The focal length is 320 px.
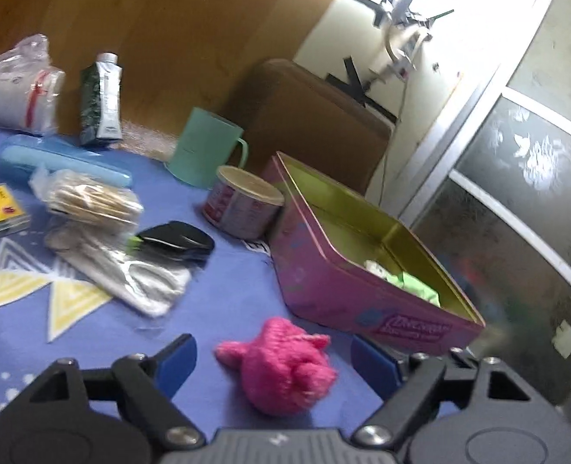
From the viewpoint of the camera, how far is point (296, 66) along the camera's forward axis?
0.502m

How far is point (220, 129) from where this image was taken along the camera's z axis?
0.410 m

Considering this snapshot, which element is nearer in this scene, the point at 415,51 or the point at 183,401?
the point at 183,401

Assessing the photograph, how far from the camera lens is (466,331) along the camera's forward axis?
0.351m

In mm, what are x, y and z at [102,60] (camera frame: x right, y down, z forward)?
(-245, -241, 345)

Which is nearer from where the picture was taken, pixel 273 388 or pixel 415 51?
pixel 273 388

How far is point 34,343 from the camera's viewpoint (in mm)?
123

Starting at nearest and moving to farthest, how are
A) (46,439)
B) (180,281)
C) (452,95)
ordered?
(46,439) < (180,281) < (452,95)

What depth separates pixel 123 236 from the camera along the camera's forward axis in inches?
8.02

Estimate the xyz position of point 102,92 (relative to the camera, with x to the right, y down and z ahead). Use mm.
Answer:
(-234, -188, 343)

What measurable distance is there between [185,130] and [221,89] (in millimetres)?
120

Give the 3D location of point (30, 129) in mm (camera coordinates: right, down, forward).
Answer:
(-306, -135, 287)

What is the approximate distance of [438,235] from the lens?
0.715 metres

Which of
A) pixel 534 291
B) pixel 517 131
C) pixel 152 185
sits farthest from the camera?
pixel 517 131

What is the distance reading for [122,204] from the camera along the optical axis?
0.652ft

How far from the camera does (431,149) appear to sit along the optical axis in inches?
28.38

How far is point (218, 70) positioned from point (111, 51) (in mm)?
174

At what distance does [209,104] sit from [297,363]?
452mm

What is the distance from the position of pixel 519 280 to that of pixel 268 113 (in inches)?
23.23

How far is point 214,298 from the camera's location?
241 millimetres

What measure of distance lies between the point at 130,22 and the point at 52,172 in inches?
11.34

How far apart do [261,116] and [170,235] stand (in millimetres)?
329
